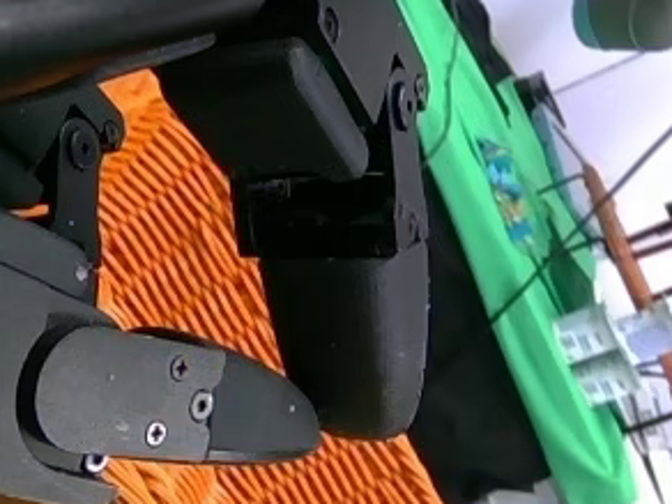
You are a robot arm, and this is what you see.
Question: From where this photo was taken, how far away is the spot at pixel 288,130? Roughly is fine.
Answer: 0.12 m.

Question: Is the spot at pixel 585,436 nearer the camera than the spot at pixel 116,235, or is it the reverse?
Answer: The spot at pixel 116,235.

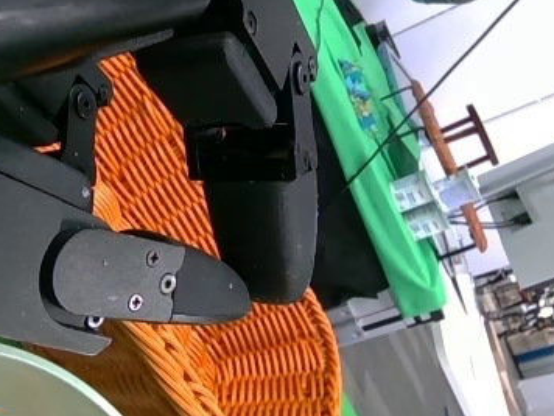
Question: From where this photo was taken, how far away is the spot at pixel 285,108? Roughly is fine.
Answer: 0.13 m.

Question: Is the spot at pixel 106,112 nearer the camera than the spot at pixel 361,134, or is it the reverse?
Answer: The spot at pixel 106,112.

